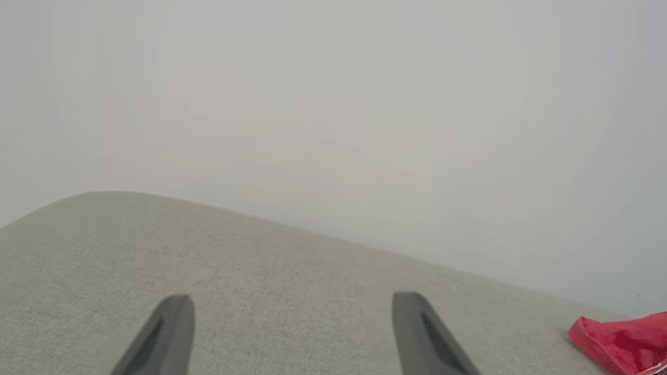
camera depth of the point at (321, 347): 0.34 meters
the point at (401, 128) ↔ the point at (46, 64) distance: 0.51 meters
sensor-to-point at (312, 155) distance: 0.70 meters
